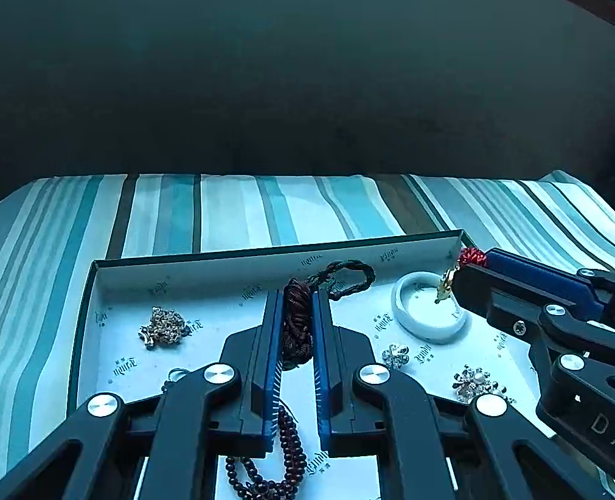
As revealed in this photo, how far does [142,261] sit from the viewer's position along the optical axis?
0.269 metres

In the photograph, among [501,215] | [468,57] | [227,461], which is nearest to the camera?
[227,461]

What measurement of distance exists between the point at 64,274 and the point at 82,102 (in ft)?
1.256

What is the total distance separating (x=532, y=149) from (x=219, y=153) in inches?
30.26

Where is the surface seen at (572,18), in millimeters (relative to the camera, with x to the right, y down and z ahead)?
(618, -505, 571)

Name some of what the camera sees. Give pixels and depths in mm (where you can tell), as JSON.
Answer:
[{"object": "gold brooch", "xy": [163, 326], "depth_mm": 256}, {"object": "white bangle", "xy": [429, 317]}, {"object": "pearl brooch", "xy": [475, 383], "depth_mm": 251}, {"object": "dark bead bracelet", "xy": [274, 462]}, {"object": "shallow white-lined tray", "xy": [238, 256], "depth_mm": 290}, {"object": "dark braided cord bracelet", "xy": [298, 322]}]

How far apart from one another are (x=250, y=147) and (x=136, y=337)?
0.482 m

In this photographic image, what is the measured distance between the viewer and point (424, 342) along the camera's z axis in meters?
0.284

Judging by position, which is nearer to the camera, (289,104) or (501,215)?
(501,215)

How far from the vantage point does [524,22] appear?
22.54 inches

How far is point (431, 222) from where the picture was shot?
428mm

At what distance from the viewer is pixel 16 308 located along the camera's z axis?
26.4 cm

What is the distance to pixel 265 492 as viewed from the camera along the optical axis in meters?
0.183

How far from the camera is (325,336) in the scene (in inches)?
3.89

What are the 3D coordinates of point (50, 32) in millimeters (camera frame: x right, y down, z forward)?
(-418, -339, 420)

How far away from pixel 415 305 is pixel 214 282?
0.170m

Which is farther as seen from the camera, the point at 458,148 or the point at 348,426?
the point at 458,148

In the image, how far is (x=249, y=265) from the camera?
0.971ft
